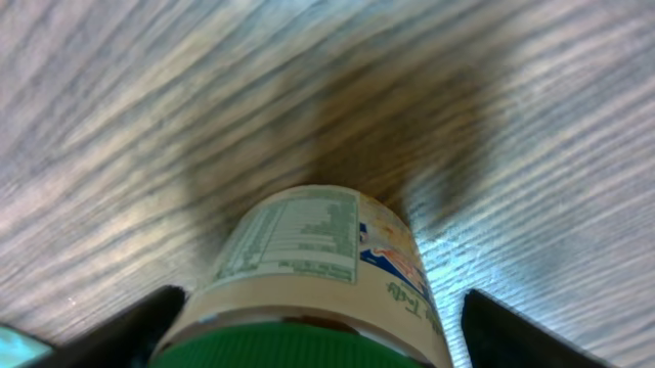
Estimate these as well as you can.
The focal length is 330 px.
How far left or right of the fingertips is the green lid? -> left by 0.8 cm
